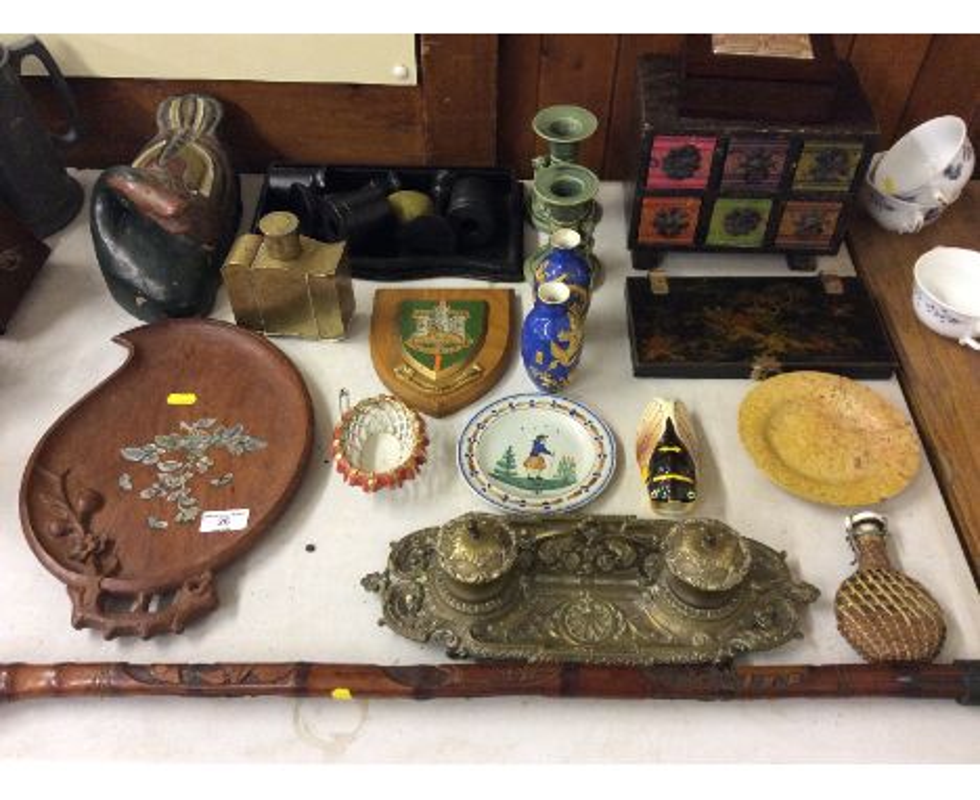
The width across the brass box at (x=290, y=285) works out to 11.7 centimetres.
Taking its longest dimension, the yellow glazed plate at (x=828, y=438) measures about 15.8 centimetres.
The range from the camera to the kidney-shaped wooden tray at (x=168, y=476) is 117.2 centimetres.
